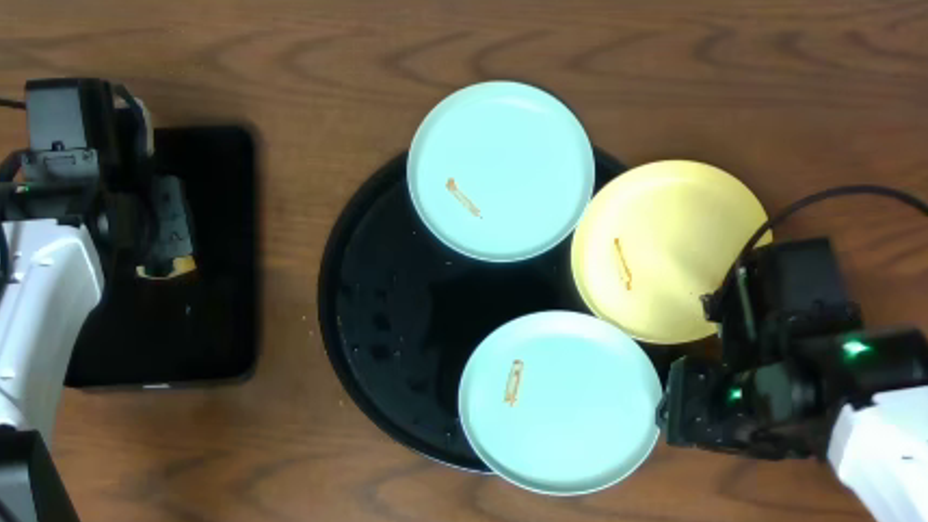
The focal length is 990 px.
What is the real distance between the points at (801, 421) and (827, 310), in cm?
7.9
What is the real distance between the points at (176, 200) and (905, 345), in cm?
52.8
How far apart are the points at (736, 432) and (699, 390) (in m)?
0.040
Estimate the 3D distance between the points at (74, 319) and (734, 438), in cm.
46.7
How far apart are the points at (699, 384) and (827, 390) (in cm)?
18.2
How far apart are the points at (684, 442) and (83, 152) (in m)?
0.482
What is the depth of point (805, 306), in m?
0.627
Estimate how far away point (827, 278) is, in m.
0.630
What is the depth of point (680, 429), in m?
0.725
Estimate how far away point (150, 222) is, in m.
0.766
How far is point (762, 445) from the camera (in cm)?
73.5
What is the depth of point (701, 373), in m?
0.737
